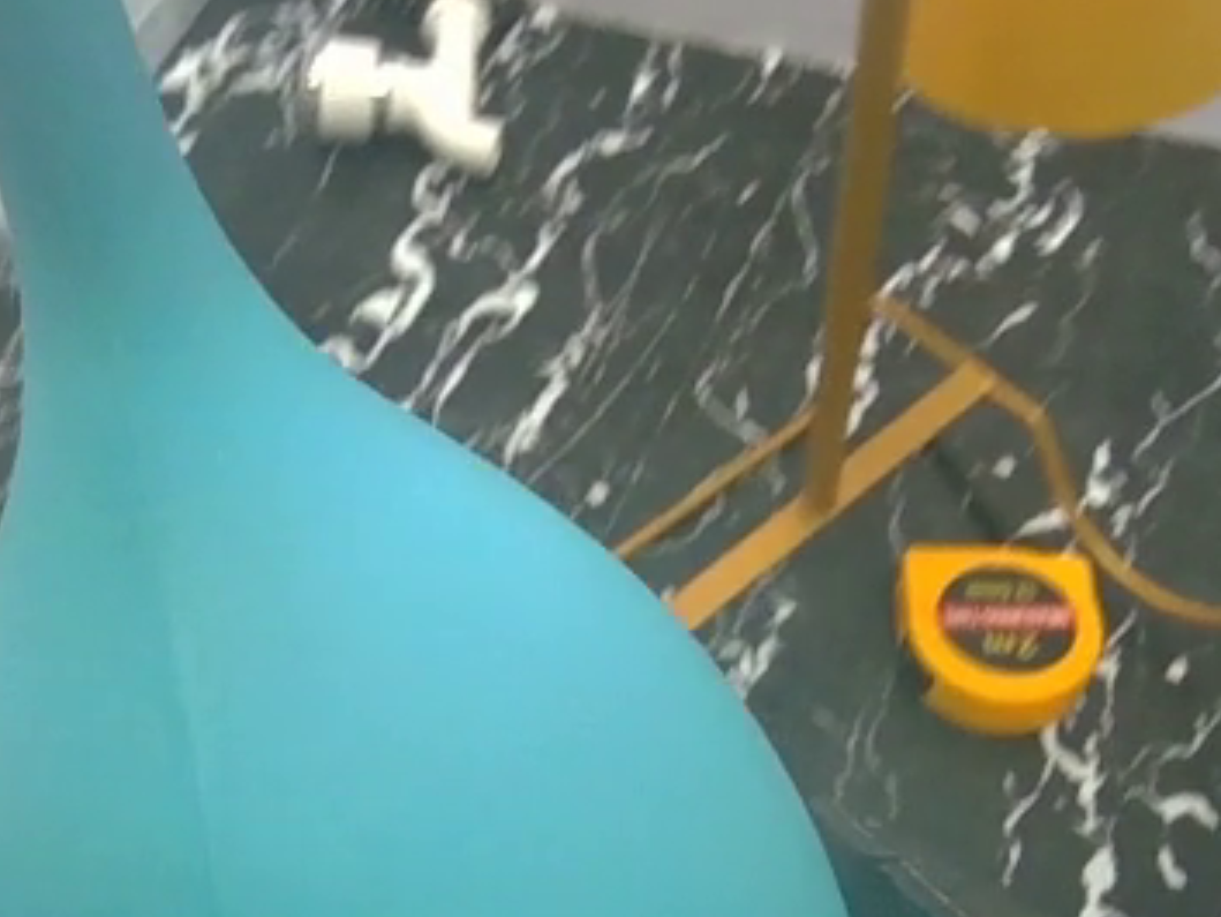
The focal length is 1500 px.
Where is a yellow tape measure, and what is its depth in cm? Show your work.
Position in the image: (994, 603)
Edges: (907, 640), (1101, 640)
Span in the image = 1101 - 907 = 194 px
Real span ~ 5.6 cm
Depth = focal length * real span / span in the image = 1500 * 5.6 / 194 = 43.3 cm
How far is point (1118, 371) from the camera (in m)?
0.522
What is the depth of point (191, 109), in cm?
65.3
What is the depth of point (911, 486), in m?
0.502
